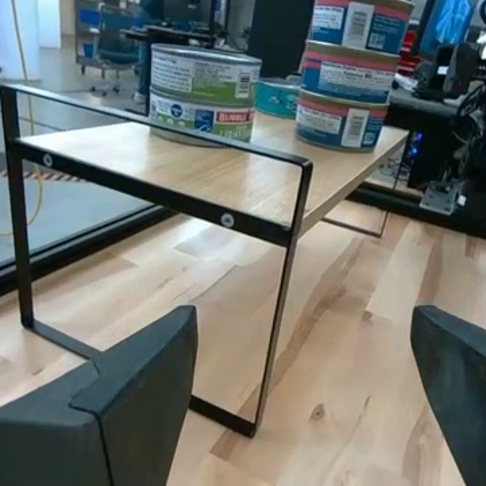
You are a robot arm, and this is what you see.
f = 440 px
Would the gripper, opening to 6 cm, be wide enough for the tuna can near x=348, y=73?
[1] Yes
[2] No
[1]

The camera is staying still. Which way should the tuna can near x=348, y=73 move so it's centred from side to side in the photo?
[1] left
[2] right
[1]

